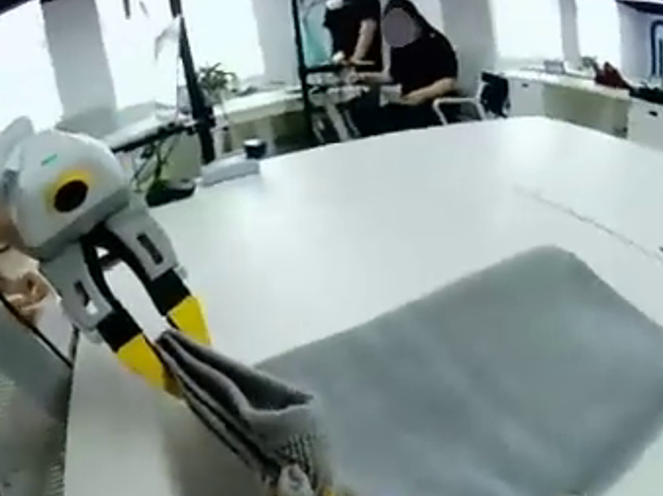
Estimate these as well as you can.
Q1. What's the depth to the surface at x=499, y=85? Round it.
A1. Approx. 311 centimeters.

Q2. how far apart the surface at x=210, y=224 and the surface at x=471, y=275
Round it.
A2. Approx. 35 centimeters.

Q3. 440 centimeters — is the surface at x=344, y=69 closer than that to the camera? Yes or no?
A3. Yes.

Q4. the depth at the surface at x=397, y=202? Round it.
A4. Approx. 53 centimeters.

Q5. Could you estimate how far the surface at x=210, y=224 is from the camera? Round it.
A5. Approx. 55 centimeters.

